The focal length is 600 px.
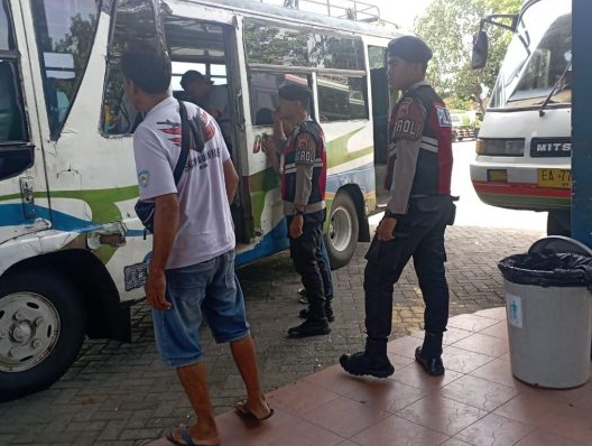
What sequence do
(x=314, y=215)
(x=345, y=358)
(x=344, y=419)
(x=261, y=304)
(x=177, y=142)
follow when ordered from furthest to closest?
(x=261, y=304) → (x=314, y=215) → (x=345, y=358) → (x=344, y=419) → (x=177, y=142)

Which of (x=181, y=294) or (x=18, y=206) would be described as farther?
(x=18, y=206)

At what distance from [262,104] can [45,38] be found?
2.23m

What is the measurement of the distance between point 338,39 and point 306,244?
3018 mm

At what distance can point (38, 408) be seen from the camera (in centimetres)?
363

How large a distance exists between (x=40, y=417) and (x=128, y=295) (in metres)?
0.97

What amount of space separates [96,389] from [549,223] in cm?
443

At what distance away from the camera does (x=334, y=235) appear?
270 inches

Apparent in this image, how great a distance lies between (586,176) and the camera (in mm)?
3610

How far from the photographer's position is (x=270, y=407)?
3.36 m

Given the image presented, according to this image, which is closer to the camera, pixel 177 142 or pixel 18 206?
pixel 177 142

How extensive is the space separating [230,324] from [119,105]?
1954 mm

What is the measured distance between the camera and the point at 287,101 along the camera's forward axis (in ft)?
15.3

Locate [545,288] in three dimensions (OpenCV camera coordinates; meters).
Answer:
(1.33, 0.35, 3.25)

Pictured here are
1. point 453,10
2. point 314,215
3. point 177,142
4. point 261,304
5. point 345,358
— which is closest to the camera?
point 177,142

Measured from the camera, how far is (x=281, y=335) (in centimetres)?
473

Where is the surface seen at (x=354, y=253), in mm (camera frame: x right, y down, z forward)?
(747, 392, 7636)

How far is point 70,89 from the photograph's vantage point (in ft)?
12.6

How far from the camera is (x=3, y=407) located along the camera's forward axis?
3.65 m

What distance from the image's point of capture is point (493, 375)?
11.9 ft

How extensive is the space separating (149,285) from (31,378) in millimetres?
1648

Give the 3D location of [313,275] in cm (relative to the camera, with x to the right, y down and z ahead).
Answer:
(13, 41, 466)
